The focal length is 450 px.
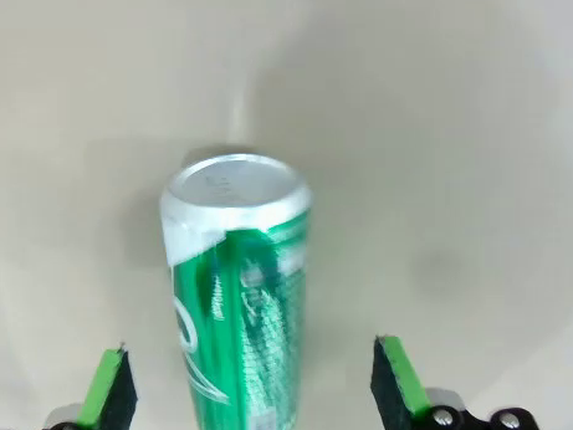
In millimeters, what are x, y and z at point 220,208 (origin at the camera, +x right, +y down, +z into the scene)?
(-20, -2, 137)

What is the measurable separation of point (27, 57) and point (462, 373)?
273 mm

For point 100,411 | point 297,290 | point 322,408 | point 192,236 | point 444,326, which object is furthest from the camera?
point 322,408

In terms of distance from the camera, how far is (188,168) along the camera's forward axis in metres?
0.163

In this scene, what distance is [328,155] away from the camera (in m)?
0.175

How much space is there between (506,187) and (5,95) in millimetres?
223

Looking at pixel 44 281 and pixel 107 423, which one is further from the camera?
pixel 44 281

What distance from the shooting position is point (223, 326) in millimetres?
152

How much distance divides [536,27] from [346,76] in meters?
0.082

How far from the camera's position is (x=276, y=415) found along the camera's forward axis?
0.182 metres

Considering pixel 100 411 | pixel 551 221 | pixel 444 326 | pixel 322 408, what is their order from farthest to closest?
1. pixel 322 408
2. pixel 444 326
3. pixel 551 221
4. pixel 100 411

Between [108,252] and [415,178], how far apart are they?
0.142m

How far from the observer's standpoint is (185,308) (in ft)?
0.511

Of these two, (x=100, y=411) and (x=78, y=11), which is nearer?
(x=100, y=411)

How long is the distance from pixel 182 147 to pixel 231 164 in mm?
25

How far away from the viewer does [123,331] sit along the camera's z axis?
220mm

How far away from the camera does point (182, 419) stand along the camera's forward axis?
0.254 meters

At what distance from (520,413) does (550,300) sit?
0.480 ft

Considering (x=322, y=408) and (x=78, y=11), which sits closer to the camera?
(x=78, y=11)

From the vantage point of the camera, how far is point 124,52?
0.508 feet

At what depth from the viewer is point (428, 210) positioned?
0.187 metres

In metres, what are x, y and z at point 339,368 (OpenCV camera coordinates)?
(0.029, 0.083, 0.230)

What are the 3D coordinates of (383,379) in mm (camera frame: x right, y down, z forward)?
(29, 49, 124)
